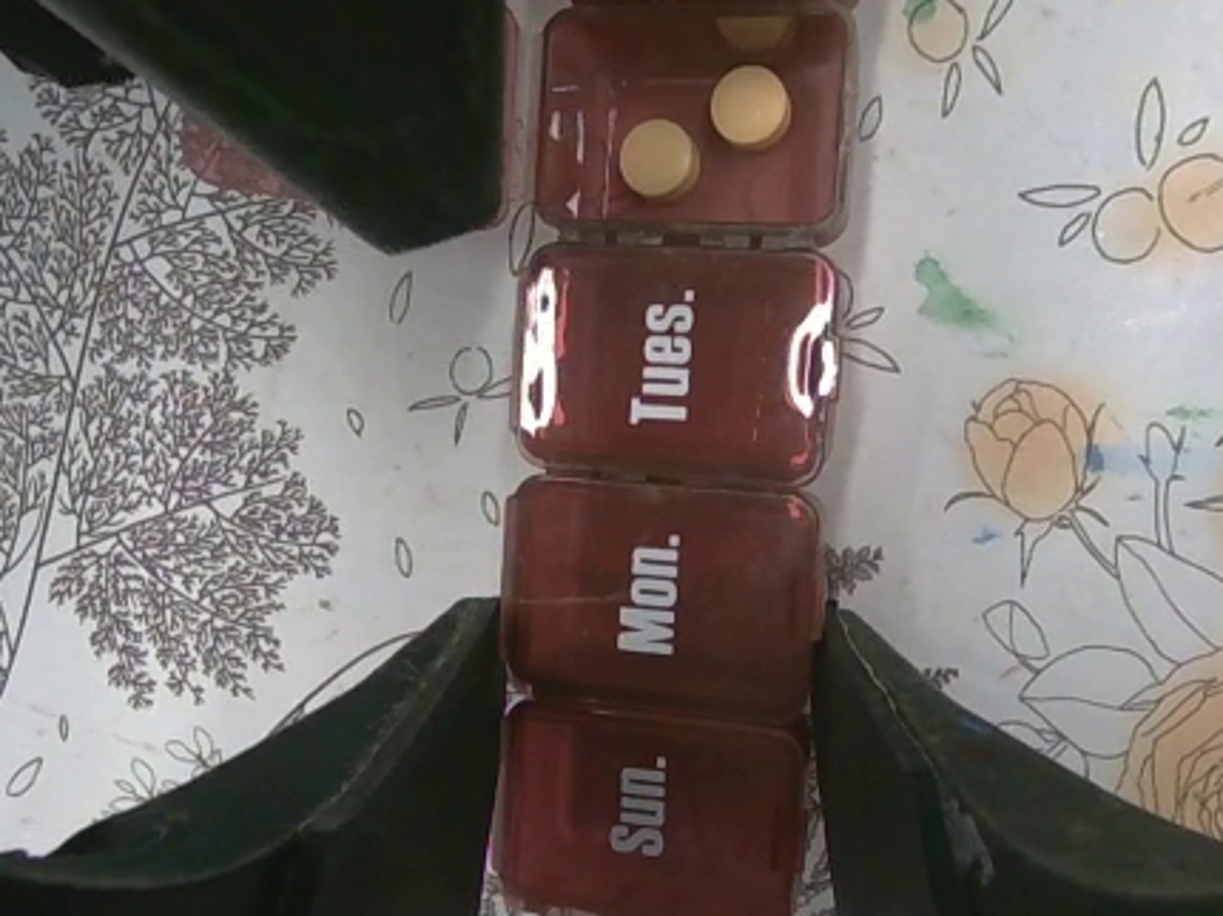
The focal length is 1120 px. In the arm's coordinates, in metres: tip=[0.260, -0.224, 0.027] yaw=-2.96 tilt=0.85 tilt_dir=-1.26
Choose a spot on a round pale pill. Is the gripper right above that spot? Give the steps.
Round pale pill: pixel (752, 103)
Where the gripper would land: (658, 631)
Offset right in the picture ≈ 0.013 m
Offset up in the picture ≈ 0.065 m
Picture right, in the arm's axes = (cos(yaw), sin(yaw)) = (cos(-2.96), sin(-2.96)) = (-0.984, -0.181)
Picture up, in the arm's axes = (-sin(yaw), cos(yaw)) = (0.181, -0.984)
Move = offset right * picture right + offset up * picture up = 0.013 * (-0.984, -0.181) + 0.065 * (0.181, -0.984) = (-0.001, -0.066) m
Goal = tip + move = (0.260, -0.224) + (-0.001, -0.066) = (0.259, -0.290) m
Distance to move = sqrt((-0.001)^2 + (-0.066)^2) = 0.066 m
Lined up (within 0.02 m)? 0.066 >= 0.02, so no
